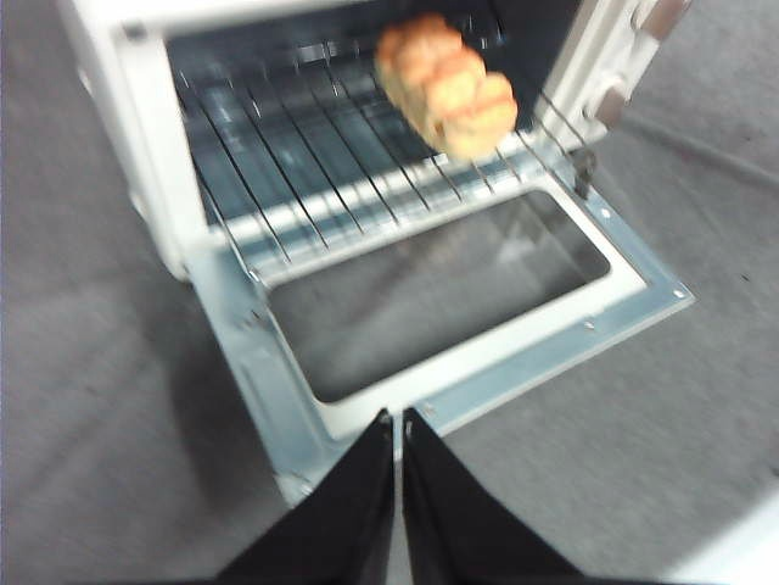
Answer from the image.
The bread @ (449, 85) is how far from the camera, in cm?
33.3 cm
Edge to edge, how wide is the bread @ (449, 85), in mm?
59 mm
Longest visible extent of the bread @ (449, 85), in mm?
104 mm
